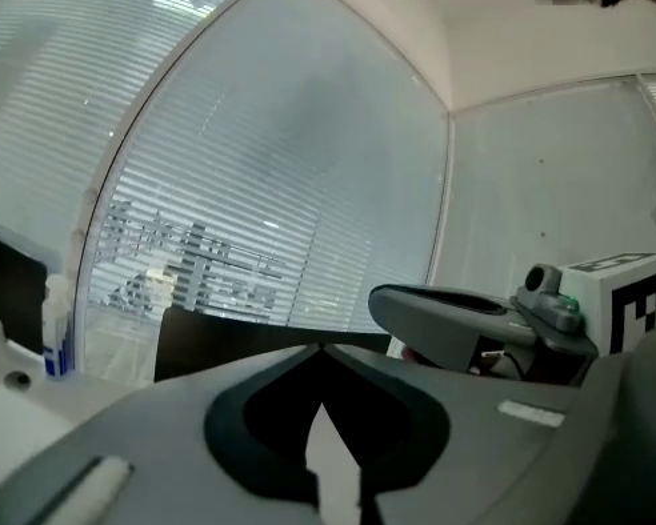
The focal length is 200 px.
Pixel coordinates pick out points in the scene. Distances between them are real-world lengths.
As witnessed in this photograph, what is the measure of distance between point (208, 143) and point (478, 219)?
3.436 feet

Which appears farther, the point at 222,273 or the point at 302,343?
the point at 302,343

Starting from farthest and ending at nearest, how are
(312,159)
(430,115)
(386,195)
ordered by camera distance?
(430,115) → (386,195) → (312,159)

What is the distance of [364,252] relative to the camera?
2.172 ft

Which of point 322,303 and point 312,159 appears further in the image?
point 322,303

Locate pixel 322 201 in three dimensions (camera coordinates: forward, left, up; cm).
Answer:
(55.5, 1.7, 17.3)

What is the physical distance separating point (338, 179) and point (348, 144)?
5.07 inches

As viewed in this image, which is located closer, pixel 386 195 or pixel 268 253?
pixel 268 253

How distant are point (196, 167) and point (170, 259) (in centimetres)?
21.6

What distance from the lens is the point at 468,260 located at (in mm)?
797

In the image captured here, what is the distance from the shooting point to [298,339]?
0.54 m

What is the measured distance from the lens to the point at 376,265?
0.70 m

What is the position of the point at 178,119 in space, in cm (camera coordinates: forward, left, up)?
(32.4, 33.9, 32.2)

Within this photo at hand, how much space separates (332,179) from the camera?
1.850 ft

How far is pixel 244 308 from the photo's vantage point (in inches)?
18.48

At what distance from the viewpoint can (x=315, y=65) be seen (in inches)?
18.52

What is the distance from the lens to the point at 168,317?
0.36m

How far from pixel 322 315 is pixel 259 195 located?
383 mm

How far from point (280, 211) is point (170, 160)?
0.949 ft

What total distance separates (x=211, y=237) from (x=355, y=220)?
418 mm

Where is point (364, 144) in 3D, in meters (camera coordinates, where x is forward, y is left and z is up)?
(0.610, -0.127, 0.397)

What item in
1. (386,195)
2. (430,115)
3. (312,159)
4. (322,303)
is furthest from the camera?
(430,115)

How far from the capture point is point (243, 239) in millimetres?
455
